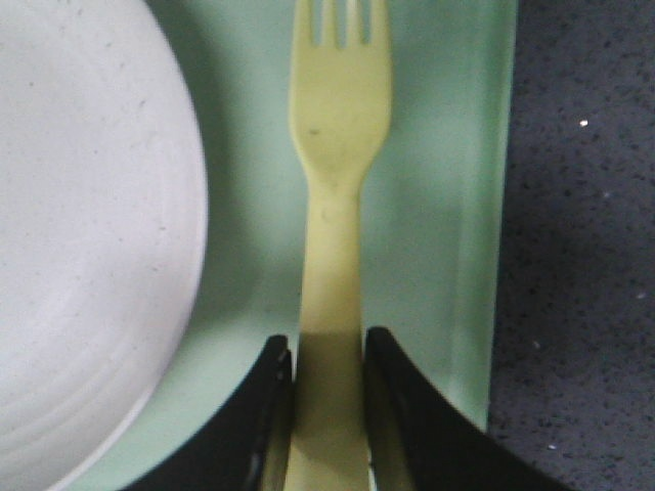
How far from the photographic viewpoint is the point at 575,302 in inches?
6.85

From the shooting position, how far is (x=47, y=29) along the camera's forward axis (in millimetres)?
162

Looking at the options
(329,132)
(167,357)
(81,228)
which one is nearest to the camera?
(329,132)

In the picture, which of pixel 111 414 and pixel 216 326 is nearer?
pixel 111 414

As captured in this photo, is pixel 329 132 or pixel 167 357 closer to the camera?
pixel 329 132

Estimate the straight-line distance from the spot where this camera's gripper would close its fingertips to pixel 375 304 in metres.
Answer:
0.055

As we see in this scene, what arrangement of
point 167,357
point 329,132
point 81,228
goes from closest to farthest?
1. point 329,132
2. point 167,357
3. point 81,228

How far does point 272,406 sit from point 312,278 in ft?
0.122

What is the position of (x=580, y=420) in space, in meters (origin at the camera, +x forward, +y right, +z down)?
(0.176, 0.089, 0.065)

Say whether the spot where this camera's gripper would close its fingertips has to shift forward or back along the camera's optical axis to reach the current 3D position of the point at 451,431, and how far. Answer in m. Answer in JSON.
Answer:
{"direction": "back", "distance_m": 0.043}

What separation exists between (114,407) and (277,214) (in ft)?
0.250

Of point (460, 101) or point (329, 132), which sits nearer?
point (329, 132)

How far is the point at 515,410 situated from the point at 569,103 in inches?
4.18

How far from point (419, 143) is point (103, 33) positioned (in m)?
0.105

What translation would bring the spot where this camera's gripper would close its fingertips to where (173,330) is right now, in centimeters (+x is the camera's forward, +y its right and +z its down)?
(2.9, -4.7, -0.4)

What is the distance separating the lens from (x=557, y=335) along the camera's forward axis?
0.174 metres

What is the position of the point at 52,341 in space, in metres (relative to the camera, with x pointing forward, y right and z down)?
(0.167, -0.089, 0.035)

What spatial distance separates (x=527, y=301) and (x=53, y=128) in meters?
0.167

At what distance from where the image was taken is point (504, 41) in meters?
0.161

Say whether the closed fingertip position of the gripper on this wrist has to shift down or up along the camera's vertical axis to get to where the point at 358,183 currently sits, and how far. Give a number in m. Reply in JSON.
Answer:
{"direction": "up", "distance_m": 0.044}

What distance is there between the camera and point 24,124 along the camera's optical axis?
164mm

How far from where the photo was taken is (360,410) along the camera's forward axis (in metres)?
0.098

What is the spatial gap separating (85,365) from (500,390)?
13.9 cm

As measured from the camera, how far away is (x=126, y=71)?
158mm

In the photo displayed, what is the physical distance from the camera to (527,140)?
0.562 ft

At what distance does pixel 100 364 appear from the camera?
0.162 m

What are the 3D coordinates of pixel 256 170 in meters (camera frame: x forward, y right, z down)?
(0.167, -0.023, -0.021)
